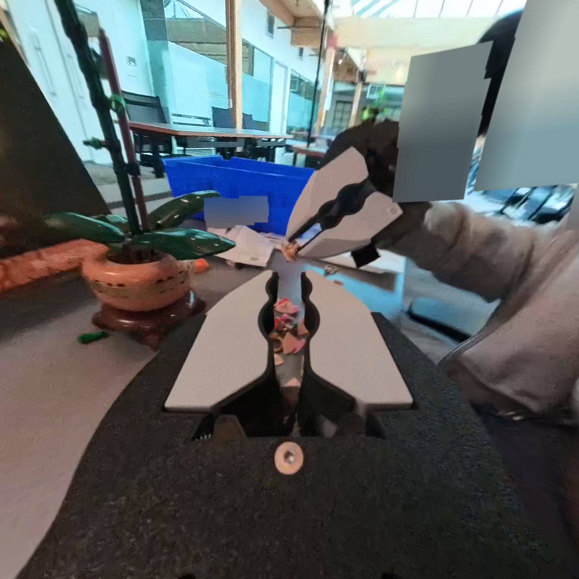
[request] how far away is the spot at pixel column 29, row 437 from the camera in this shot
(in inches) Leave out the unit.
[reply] 5.7
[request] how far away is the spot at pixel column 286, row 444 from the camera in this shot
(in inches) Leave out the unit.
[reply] 2.0
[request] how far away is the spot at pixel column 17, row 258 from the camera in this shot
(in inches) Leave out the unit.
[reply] 8.2
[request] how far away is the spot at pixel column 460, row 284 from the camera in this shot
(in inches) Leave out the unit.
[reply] 12.0
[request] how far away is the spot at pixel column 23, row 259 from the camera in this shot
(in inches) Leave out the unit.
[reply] 8.3
